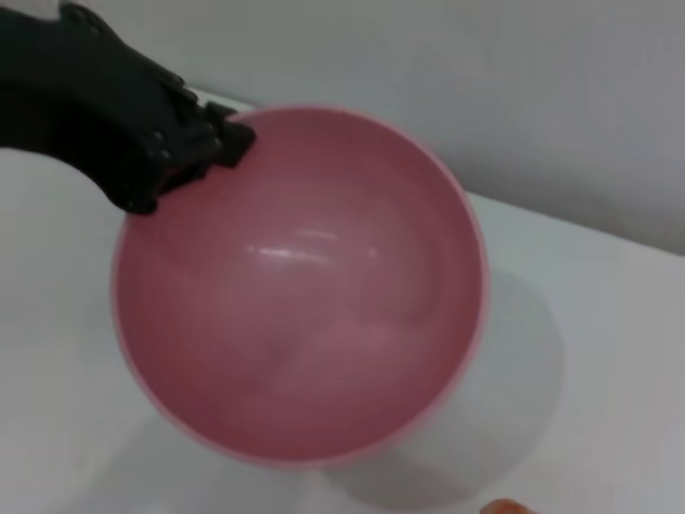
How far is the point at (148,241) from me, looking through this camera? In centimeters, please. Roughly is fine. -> 28cm
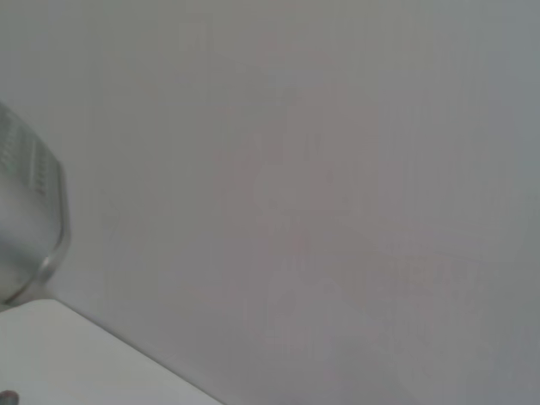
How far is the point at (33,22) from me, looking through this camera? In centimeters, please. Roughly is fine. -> 59cm
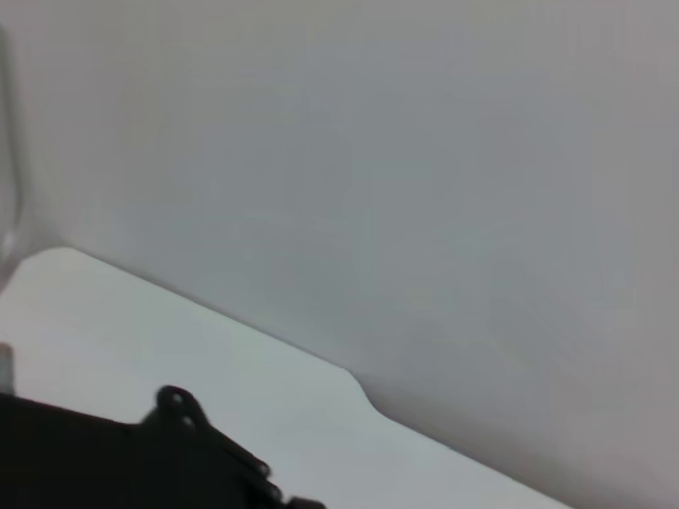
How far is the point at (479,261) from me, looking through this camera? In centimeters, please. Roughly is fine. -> 44cm
